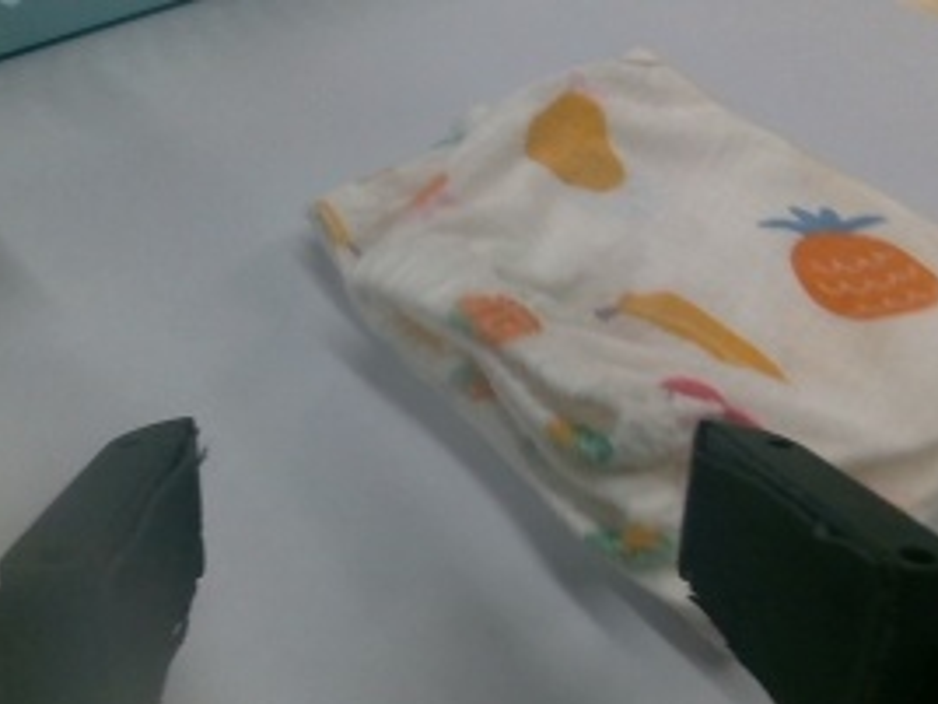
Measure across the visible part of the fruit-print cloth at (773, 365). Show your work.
Real size ≈ 13.8 cm
Edges: (509, 101), (920, 512)
Apparent size = √((920 − 509)² + (512 − 101)²) = 581 px
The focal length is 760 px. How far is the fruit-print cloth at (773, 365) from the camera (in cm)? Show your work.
Distance from the camera = focal length × real size ÷ apparent size = 760 × 13.8 ÷ 581 = 18.1 cm
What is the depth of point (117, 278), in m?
0.21
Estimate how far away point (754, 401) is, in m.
0.15
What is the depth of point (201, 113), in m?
0.26
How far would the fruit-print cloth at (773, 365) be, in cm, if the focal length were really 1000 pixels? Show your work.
Distance from the camera = focal length × real size ÷ apparent size = 1000 × 13.8 ÷ 581 = 23.8 cm
